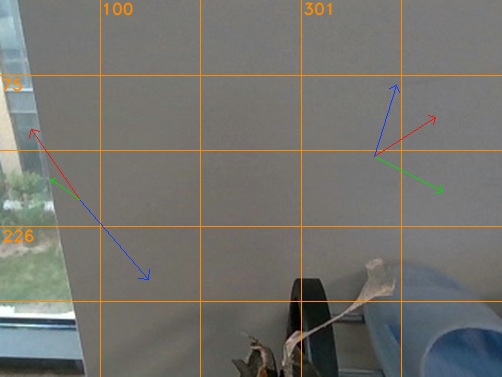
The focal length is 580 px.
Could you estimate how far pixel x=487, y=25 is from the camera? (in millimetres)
Roughly 402mm.
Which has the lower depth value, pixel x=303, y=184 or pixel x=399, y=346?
Pixel x=399, y=346.
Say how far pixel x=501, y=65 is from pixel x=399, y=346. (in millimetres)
Roughly 206mm.
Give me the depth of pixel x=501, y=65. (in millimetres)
Roughly 416mm.
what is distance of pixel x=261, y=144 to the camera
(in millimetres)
Roughly 437mm.
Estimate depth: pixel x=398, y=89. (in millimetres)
Roughly 421mm.
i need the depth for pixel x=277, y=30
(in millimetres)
Roughly 399mm.
